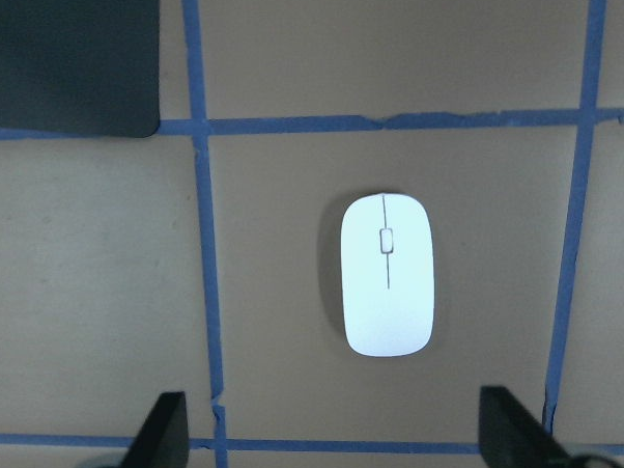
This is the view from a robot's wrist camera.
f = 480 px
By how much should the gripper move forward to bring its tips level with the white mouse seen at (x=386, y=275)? 15.2 cm
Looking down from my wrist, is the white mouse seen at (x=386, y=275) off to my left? nope
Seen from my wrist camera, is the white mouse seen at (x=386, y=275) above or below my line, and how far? 1.2 cm up
